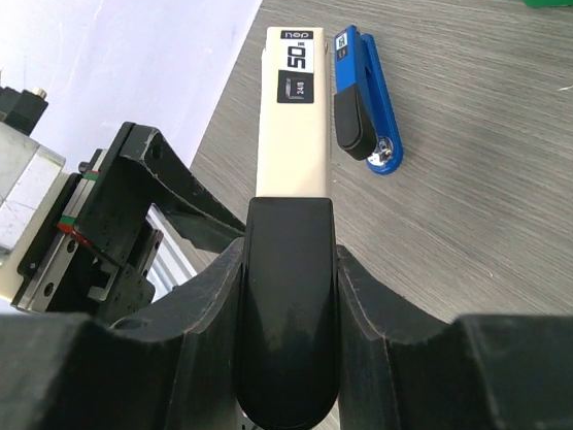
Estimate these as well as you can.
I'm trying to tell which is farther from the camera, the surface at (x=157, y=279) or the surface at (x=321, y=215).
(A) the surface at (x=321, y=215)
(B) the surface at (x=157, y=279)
(B) the surface at (x=157, y=279)
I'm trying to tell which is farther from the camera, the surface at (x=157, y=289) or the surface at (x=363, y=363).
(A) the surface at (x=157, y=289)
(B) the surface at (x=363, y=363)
(A) the surface at (x=157, y=289)
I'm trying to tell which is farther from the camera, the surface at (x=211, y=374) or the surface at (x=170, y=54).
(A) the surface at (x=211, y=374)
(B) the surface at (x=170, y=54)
(B) the surface at (x=170, y=54)
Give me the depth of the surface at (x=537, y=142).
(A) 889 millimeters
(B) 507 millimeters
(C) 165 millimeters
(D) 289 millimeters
(D) 289 millimeters
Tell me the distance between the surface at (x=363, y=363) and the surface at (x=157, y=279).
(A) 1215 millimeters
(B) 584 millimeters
(B) 584 millimeters
